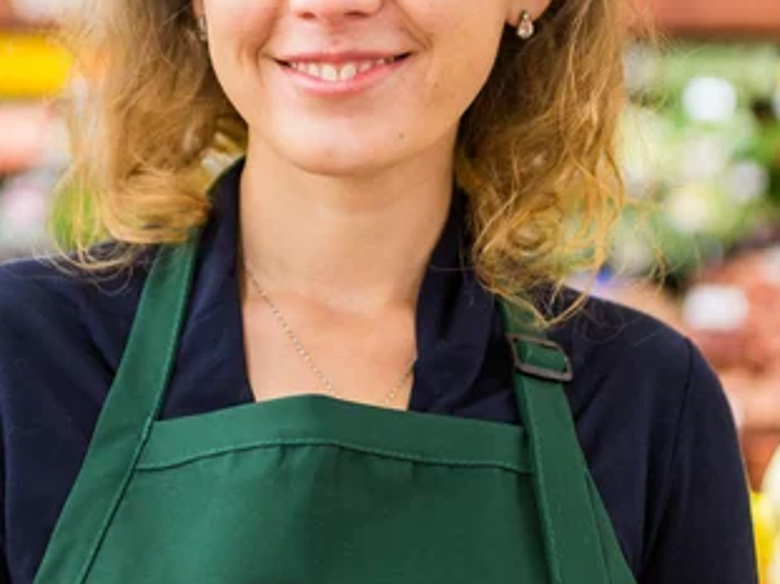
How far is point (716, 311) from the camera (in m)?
6.188
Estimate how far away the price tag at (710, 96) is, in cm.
689.8
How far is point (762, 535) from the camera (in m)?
2.236
